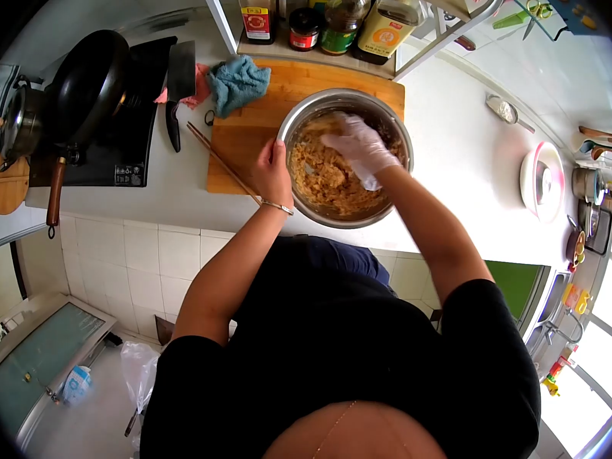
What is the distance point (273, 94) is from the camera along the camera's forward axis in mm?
451

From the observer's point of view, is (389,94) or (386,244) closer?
(389,94)

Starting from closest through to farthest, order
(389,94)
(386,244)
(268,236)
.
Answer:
(268,236), (389,94), (386,244)

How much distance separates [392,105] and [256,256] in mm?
449

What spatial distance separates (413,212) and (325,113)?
27.8cm

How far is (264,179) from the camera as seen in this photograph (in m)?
0.356

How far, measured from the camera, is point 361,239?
0.565 meters

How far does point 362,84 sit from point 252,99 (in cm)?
25.1

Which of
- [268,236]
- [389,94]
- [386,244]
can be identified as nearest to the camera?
[268,236]

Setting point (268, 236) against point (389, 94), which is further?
point (389, 94)

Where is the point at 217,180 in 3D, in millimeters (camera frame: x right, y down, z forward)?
(-195, -107, 483)

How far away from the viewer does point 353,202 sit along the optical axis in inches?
18.60

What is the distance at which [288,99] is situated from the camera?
459mm

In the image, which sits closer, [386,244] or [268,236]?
[268,236]

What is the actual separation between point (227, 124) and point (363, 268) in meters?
0.411

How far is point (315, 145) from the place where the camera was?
475 millimetres

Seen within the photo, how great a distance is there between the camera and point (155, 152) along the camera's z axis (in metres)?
0.478

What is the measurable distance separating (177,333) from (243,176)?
0.338m

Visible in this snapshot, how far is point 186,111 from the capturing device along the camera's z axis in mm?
448

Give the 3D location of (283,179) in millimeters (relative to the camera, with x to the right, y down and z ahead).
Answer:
(-35, -77, 357)

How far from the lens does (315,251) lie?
40.3cm

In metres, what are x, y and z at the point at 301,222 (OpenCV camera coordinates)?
(-0.010, -0.017, 0.554)

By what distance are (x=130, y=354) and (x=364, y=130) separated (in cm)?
132.4
